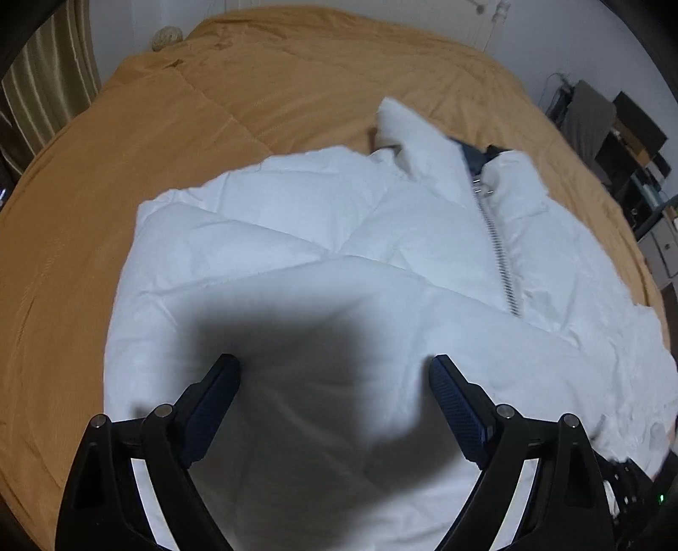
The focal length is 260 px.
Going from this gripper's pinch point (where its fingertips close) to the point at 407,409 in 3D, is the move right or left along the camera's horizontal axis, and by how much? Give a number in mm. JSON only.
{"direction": "right", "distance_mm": 33}

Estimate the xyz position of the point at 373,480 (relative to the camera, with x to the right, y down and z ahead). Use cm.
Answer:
(1.7, 8.9, 9.1)

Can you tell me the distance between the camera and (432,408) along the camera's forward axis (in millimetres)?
108

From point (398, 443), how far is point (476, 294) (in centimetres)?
12.9

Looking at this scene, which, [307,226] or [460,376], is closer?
[460,376]

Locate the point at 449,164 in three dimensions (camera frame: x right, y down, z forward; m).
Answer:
(0.123, -0.127, 0.242)

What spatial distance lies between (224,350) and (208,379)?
0.03m

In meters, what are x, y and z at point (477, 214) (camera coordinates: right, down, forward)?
(0.139, -0.066, 0.223)

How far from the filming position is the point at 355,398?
0.11 meters

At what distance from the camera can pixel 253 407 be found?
103mm

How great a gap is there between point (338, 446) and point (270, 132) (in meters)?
0.35

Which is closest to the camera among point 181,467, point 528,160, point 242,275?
point 181,467

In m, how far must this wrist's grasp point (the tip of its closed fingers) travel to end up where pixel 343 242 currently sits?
0.08

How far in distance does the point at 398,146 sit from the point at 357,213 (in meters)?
0.11

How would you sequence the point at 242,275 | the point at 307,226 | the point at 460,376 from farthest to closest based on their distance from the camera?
the point at 307,226, the point at 242,275, the point at 460,376

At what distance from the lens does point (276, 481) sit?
0.09 meters

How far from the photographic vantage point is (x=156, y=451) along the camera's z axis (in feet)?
0.14

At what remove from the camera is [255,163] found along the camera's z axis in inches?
10.45

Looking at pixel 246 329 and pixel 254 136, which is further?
pixel 254 136

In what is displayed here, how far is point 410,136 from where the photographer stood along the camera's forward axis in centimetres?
23.8

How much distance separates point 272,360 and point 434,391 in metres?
0.07

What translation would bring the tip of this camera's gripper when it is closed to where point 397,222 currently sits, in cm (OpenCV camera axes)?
(4.8, -8.1, 6.6)

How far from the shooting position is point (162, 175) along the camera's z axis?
0.24 metres

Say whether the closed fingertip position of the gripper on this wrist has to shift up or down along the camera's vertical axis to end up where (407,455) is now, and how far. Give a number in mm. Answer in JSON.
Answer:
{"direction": "down", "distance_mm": 45}

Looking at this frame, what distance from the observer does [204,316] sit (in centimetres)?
11.4

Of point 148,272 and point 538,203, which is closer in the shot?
point 148,272

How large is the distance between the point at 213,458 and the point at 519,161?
17.11 inches
